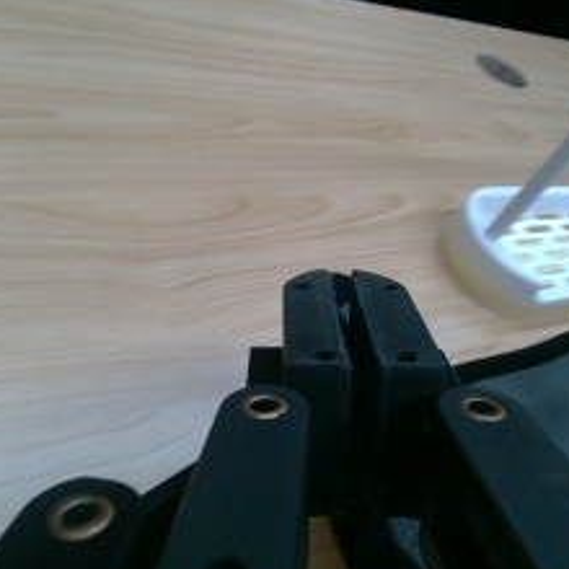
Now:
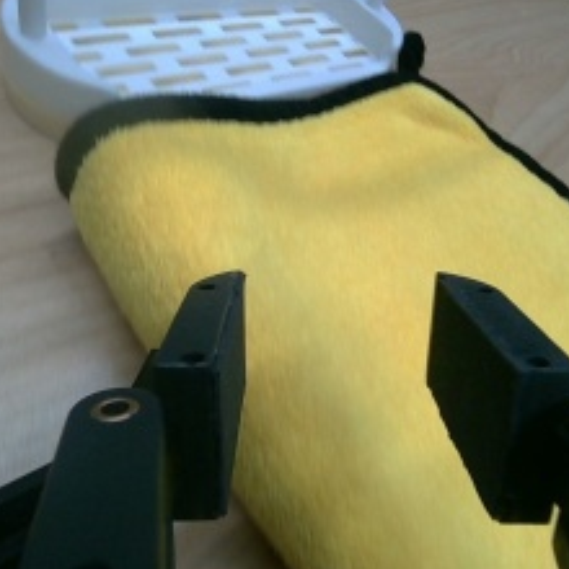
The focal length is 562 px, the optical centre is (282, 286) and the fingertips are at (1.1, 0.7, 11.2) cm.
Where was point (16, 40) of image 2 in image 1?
[482, 238]
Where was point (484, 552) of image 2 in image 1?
out of view
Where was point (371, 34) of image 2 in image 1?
out of view
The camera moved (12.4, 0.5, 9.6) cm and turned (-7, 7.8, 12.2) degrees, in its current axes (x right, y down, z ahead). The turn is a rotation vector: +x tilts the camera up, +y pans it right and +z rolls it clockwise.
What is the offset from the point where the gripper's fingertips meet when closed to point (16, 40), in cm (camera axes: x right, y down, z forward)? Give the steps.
In image 1: (482, 238)
Lens distortion: small
Without the rotation = (482, 238) rotated by (7, -7.8, -12.2) degrees = (382, 138)
Shift in x = 382 - 16 = 366 px
Pixels from centre = 382 - 282 = 100 px
Depth = (focal length * move right - pixels from centre * move ahead) / shift = (562 * 12.4 - 100 * 9.6) / 366 = (6968.8 - 960) / 366 = 6008.8 / 366 = 16.4 cm
Right of the camera = (x - centre x) * depth / focal length = (16 - 282) * 16.4 / 562 = -7.8 cm
Down from the camera = (y - centre y) * depth / focal length = (40 - 286) * 16.4 / 562 = -7.2 cm
From the fingertips = (right, down, depth) - fingertips = (-7.8, -7.2, 16.4) - (1.1, 0.7, 11.2) = (-8.9, -7.9, 5.2) cm
Between the fingers? no
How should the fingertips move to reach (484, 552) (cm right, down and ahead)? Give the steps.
In image 1: out of view, so can't triangulate
Depth ~ 10.6 cm
Right of the camera = (x - centre x) * depth / focal length = (484 - 282) * 10.6 / 562 = 3.8 cm
Down from the camera = (y - centre y) * depth / focal length = (552 - 286) * 10.6 / 562 = 5.0 cm
From the fingertips = (right, down, depth) - fingertips = (3.8, 5.0, 10.6) - (1.1, 0.7, 11.2) = (2.7, 4.3, -0.6) cm
Between the fingers? no
